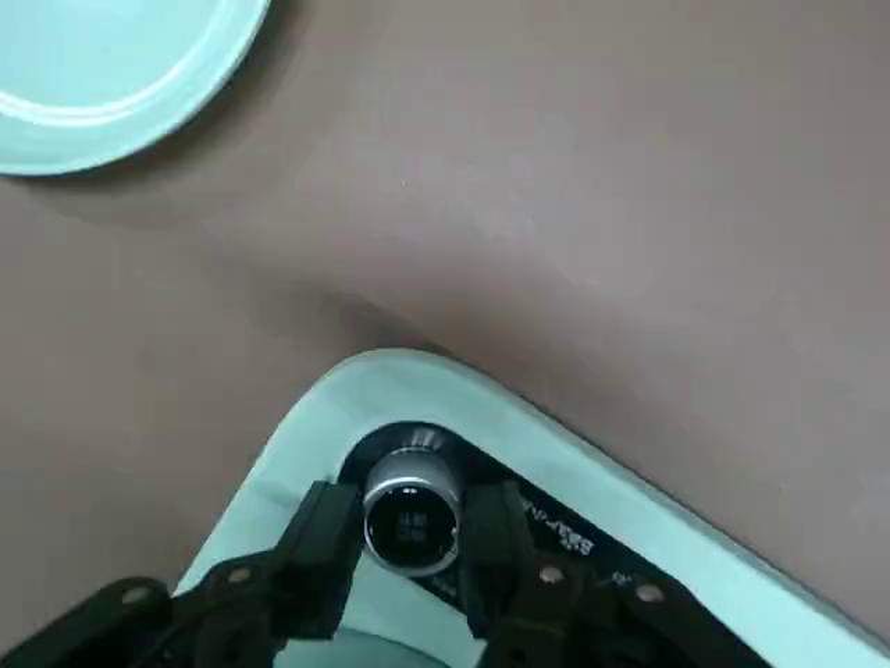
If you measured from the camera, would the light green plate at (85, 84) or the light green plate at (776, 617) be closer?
the light green plate at (776, 617)
